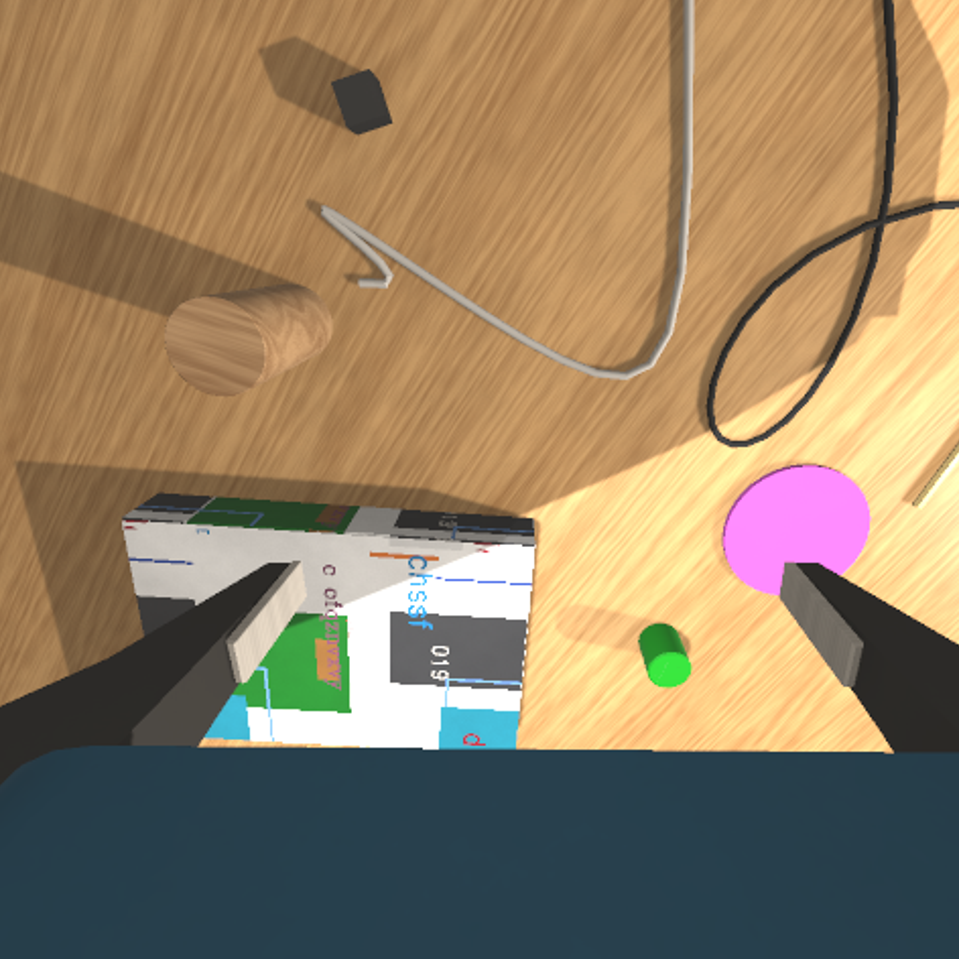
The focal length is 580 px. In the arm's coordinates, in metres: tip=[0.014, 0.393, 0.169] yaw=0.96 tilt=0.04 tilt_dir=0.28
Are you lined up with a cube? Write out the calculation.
Cube: at (362, 102)
Going straight down, the gripper lands at: (527, 364)
Offset right in the picture ~ -0.073 m
Offset up in the picture ~ 0.121 m
Picture right, in the arm's axes = (cos(yaw), sin(yaw)) = (cos(0.96), sin(0.96)) = (0.574, 0.819)
Picture up, in the arm's axes = (-sin(yaw), cos(yaw)) = (-0.819, 0.574)
Move = offset right * picture right + offset up * picture up = -0.073 * (0.574, 0.819) + 0.121 * (-0.819, 0.574) = (-0.141, 0.010) m
Goal = tip + move = (0.014, 0.393) + (-0.141, 0.010) = (-0.127, 0.403) m
Distance to move = sqrt((-0.141)**2 + 0.010**2) = 0.141 m
Lined up (within 0.02 m)? 0.141 >= 0.02, so no
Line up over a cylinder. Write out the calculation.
Cylinder: at (246, 336)
Going straight down, the gripper lands at: (527, 364)
Offset right in the picture ~ -0.111 m
Offset up in the picture ~ 0.029 m
Picture right, in the arm's axes = (cos(yaw), sin(yaw)) = (cos(0.96), sin(0.96)) = (0.574, 0.819)
Picture up, in the arm's axes = (-sin(yaw), cos(yaw)) = (-0.819, 0.574)
Move = offset right * picture right + offset up * picture up = -0.111 * (0.574, 0.819) + 0.029 * (-0.819, 0.574) = (-0.087, -0.074) m
Goal = tip + move = (0.014, 0.393) + (-0.087, -0.074) = (-0.073, 0.319) m
Distance to move = sqrt((-0.087)**2 + (-0.074)**2) = 0.114 m
Lined up already (within 0.02 m)? 0.114 >= 0.02, so no
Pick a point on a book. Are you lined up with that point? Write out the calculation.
Book: at (366, 622)
Going straight down, the gripper lands at: (527, 364)
Offset right in the picture ~ -0.095 m
Offset up in the picture ~ -0.142 m
Picture right, in the arm's axes = (cos(yaw), sin(yaw)) = (cos(0.96), sin(0.96)) = (0.574, 0.819)
Picture up, in the arm's axes = (-sin(yaw), cos(yaw)) = (-0.819, 0.574)
Move = offset right * picture right + offset up * picture up = -0.095 * (0.574, 0.819) + (-0.142) * (-0.819, 0.574) = (0.062, -0.159) m
Goal = tip + move = (0.014, 0.393) + (0.062, -0.159) = (0.076, 0.234) m
Distance to move = sqrt(0.062**2 + (-0.159)**2) = 0.171 m
Lined up (within 0.02 m)? 0.171 >= 0.02, so no
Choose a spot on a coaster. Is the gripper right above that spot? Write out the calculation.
Coaster: at (795, 525)
Going straight down, the gripper lands at: (527, 364)
Offset right in the picture ~ 0.161 m
Offset up in the picture ~ -0.097 m
Picture right, in the arm's axes = (cos(yaw), sin(yaw)) = (cos(0.96), sin(0.96)) = (0.574, 0.819)
Picture up, in the arm's axes = (-sin(yaw), cos(yaw)) = (-0.819, 0.574)
Move = offset right * picture right + offset up * picture up = 0.161 * (0.574, 0.819) + (-0.097) * (-0.819, 0.574) = (0.172, 0.076) m
Goal = tip + move = (0.014, 0.393) + (0.172, 0.076) = (0.186, 0.469) m
Distance to move = sqrt(0.172**2 + 0.076**2) = 0.188 m
Lined up (within 0.02 m)? 0.188 >= 0.02, so no
